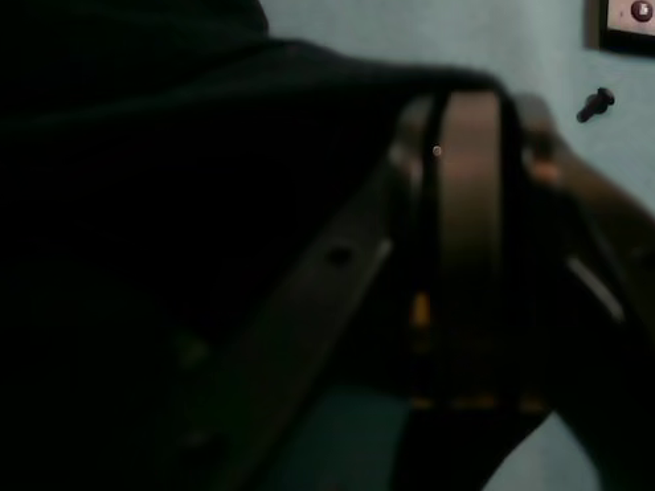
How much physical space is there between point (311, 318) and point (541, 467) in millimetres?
215

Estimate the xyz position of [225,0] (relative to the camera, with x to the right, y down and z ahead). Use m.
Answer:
(-0.034, -0.084, 0.256)

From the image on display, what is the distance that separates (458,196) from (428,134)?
0.038ft

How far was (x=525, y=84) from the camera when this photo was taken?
0.286 meters

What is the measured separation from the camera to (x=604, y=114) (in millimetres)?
284

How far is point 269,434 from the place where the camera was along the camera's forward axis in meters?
0.062

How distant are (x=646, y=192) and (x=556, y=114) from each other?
0.162ft

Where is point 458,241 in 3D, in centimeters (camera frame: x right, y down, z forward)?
(1.8, -0.1, 9.8)

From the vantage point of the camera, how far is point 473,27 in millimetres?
290

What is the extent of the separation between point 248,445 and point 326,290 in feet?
0.073

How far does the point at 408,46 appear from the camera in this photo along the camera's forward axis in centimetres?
28.8

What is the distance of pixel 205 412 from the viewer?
0.066m

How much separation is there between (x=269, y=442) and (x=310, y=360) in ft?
0.034

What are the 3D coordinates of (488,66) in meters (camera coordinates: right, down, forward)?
(0.065, -0.073, 0.287)

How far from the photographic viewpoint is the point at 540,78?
0.940 feet

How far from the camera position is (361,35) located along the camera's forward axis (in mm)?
289

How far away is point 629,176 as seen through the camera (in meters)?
0.279
